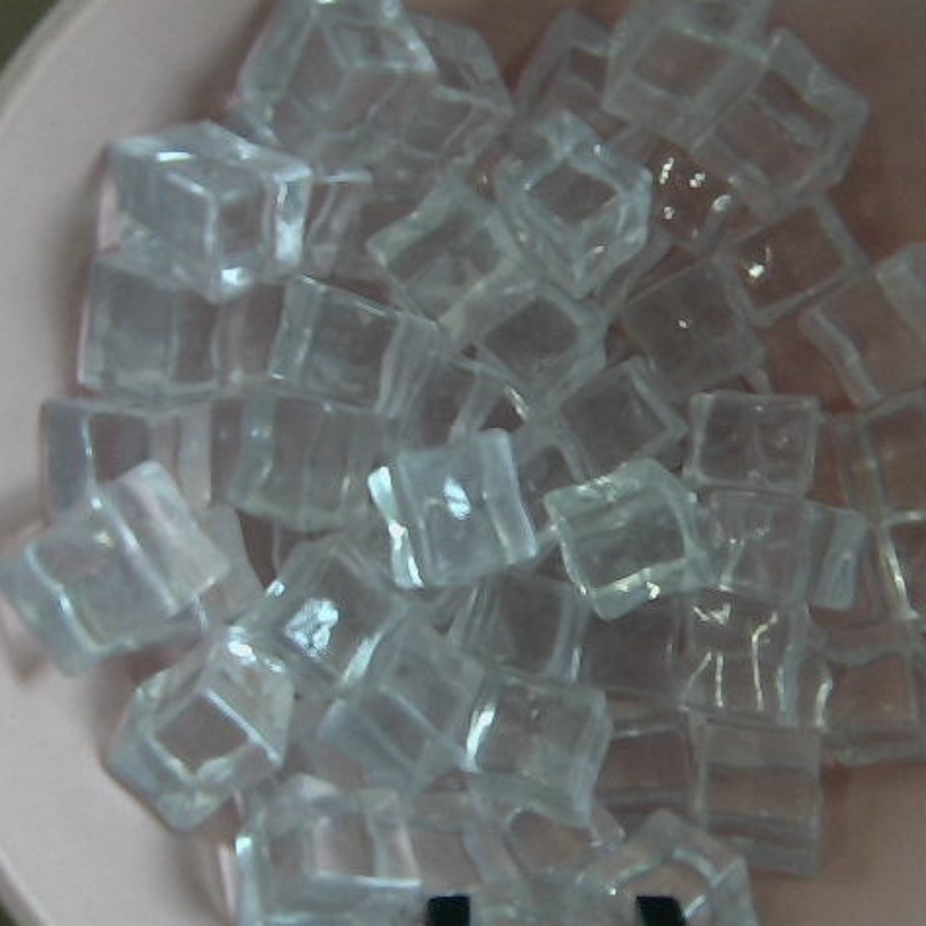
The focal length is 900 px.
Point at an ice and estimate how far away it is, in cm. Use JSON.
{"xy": [206, 725], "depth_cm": 15.6}
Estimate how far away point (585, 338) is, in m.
0.187
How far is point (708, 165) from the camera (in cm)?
17.7
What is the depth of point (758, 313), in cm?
19.1
